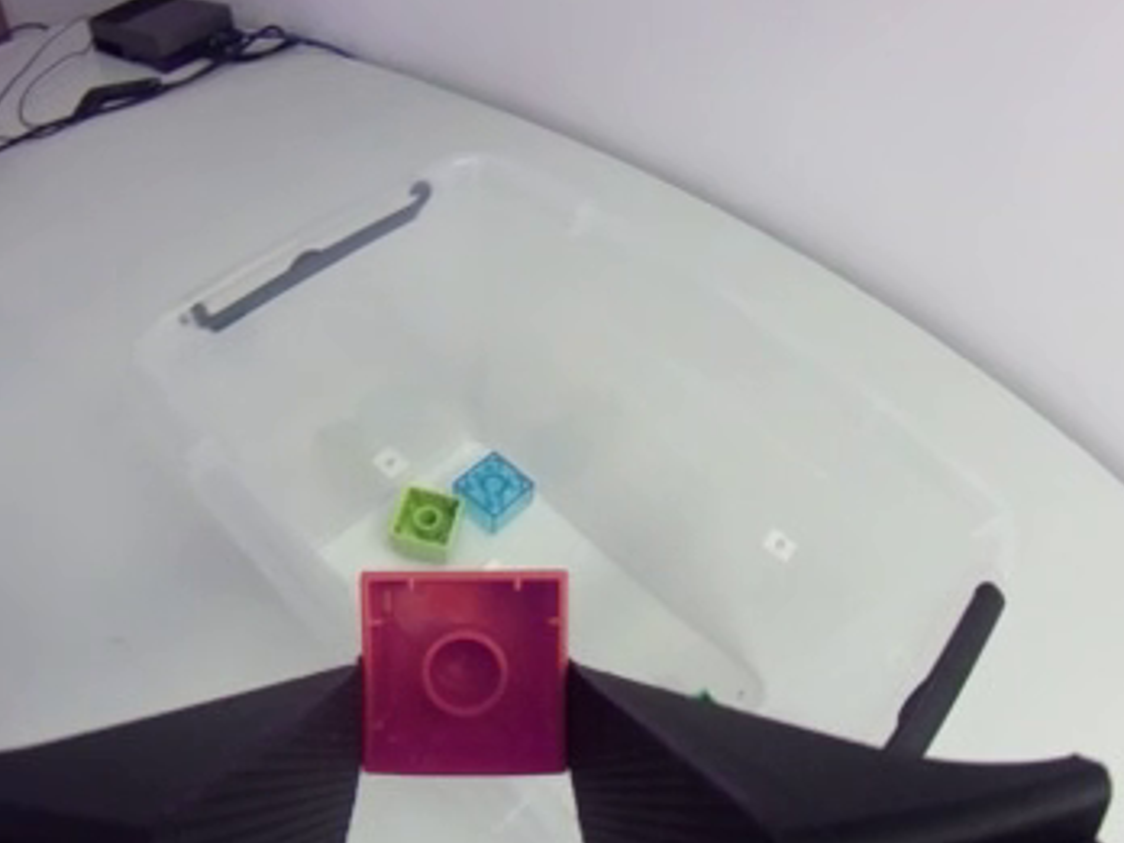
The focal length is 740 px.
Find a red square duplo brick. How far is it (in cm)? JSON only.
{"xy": [463, 628], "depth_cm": 10.4}
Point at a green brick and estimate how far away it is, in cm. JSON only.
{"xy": [427, 511], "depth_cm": 38.6}
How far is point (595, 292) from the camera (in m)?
0.300
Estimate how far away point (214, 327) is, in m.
0.269
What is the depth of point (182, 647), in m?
0.367
